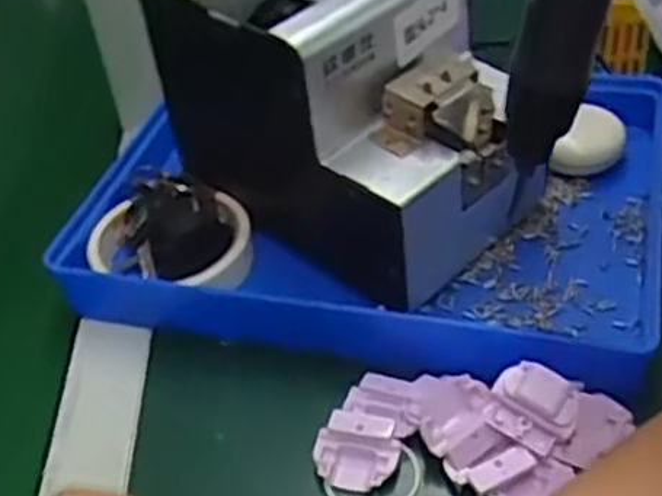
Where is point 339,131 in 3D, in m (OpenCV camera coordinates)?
(0.004, -0.058, 0.466)

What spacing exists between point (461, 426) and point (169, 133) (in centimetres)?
25.6

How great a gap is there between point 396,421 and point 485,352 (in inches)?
2.10

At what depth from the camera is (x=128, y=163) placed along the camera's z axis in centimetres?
56.6

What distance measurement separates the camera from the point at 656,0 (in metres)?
0.63

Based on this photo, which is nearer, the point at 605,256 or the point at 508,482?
the point at 508,482

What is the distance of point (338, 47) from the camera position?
0.44 metres

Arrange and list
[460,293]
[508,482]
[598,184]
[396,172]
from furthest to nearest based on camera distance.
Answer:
[598,184] > [460,293] > [396,172] > [508,482]

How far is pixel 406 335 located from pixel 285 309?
0.201ft

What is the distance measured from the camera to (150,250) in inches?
20.83

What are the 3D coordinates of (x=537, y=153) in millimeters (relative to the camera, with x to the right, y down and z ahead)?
(88, -40, 398)

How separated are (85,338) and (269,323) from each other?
10.6 centimetres

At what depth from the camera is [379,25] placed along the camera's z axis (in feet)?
1.46

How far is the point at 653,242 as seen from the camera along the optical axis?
1.683ft

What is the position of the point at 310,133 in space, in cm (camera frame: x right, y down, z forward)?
(-1.0, -5.6, 46.0)

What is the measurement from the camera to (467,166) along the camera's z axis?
0.46m

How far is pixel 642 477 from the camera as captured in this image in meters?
0.34

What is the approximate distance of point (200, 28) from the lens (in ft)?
1.58

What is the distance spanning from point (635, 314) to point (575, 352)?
0.191ft

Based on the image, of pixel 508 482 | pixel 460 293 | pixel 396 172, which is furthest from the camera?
pixel 460 293

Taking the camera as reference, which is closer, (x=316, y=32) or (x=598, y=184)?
(x=316, y=32)

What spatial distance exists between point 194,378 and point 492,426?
0.16 meters

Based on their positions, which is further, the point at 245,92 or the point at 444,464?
the point at 245,92
